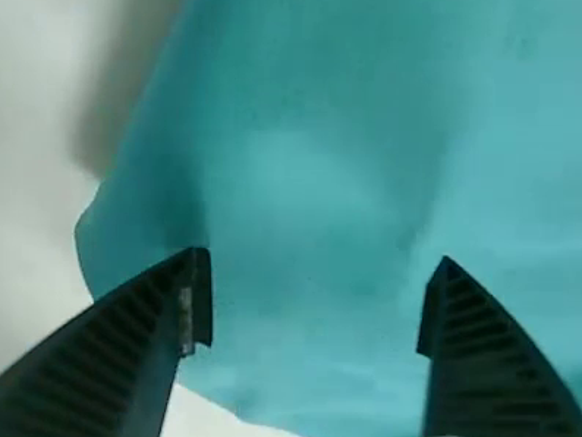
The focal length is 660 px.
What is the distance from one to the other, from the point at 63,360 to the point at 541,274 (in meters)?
0.128

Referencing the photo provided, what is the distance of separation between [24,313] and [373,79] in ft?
0.401

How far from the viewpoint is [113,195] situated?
0.155 metres

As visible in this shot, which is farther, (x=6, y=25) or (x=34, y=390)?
(x=6, y=25)

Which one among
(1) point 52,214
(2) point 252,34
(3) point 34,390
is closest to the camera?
(3) point 34,390

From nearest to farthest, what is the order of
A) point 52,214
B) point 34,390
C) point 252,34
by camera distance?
point 34,390, point 252,34, point 52,214

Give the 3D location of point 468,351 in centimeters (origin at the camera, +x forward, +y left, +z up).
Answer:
(10.3, -2.6, -2.0)

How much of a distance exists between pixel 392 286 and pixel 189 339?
7.0 cm

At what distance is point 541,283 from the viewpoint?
0.593ft

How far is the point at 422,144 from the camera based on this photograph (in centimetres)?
15.4

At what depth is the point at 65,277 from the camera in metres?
0.184

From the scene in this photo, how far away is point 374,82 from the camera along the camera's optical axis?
0.144 metres

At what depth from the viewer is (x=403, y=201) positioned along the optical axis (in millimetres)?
163

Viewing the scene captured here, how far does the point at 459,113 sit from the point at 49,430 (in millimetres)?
107

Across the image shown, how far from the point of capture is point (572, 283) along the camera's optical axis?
181mm

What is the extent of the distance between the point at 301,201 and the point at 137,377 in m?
0.075

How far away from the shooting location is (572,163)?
0.158 m

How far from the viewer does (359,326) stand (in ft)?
0.621

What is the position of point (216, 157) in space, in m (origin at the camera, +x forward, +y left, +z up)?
(0.151, 0.017, 0.014)

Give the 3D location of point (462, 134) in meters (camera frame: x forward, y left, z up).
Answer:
(0.153, -0.039, 0.019)

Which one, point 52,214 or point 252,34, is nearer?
point 252,34

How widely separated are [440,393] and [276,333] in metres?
0.101
